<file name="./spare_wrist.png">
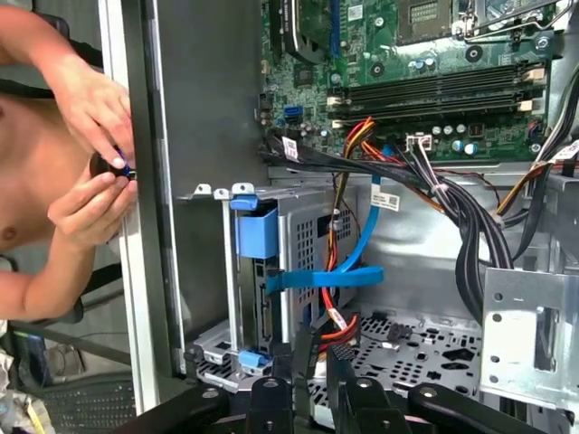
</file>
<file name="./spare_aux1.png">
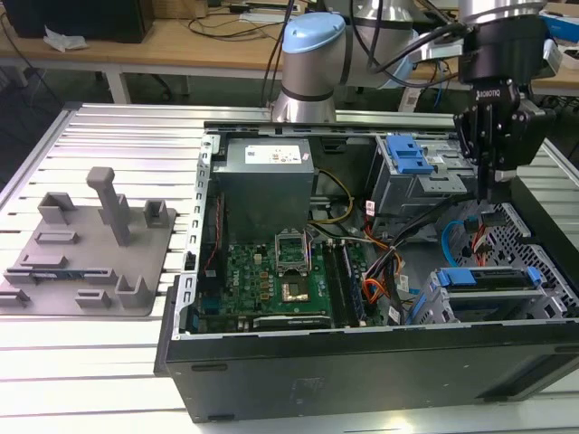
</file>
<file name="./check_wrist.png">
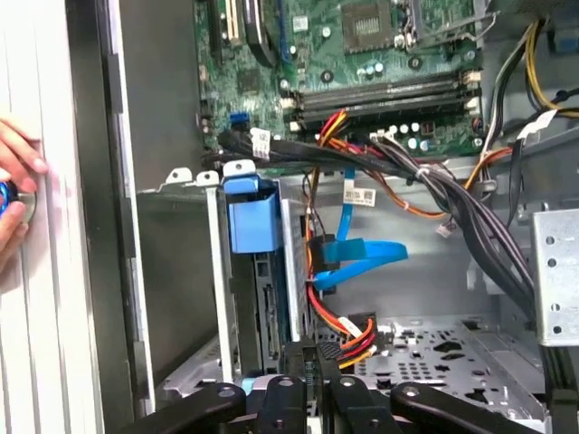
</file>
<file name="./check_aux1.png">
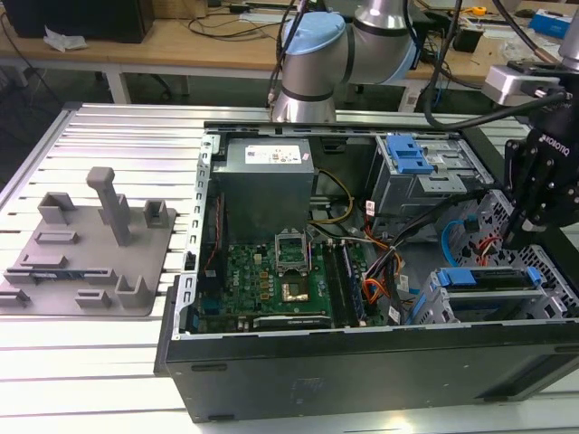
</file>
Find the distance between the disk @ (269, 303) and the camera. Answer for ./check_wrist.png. 7.6 inches
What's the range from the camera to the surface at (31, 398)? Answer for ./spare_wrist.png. 38.6 inches
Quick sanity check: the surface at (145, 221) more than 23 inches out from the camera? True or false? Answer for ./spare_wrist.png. false
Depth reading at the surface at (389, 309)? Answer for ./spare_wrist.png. 13.9 inches
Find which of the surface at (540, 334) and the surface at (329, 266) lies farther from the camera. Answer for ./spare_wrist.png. the surface at (329, 266)
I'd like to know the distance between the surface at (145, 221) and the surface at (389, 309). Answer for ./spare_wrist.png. 9.5 inches
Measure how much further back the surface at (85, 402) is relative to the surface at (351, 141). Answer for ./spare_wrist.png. 23.5 inches
